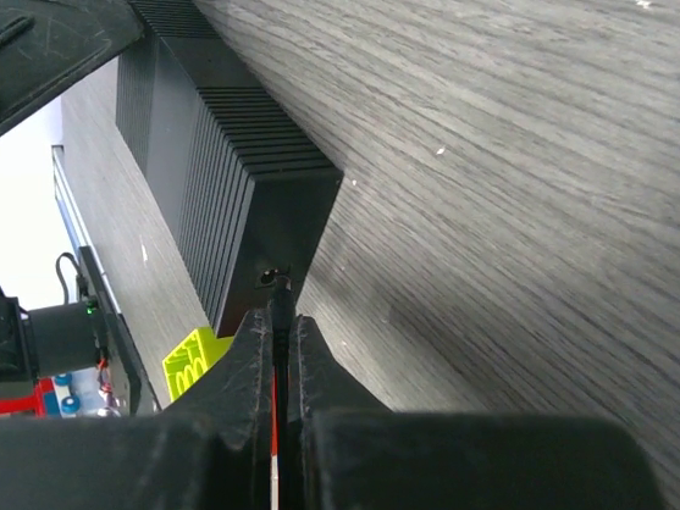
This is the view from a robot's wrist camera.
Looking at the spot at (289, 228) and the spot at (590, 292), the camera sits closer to the spot at (590, 292).
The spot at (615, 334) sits 4 inches from the camera.
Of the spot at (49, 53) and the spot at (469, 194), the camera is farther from the spot at (49, 53).
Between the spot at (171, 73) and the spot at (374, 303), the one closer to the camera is the spot at (374, 303).
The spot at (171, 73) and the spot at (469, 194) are 5 inches apart.
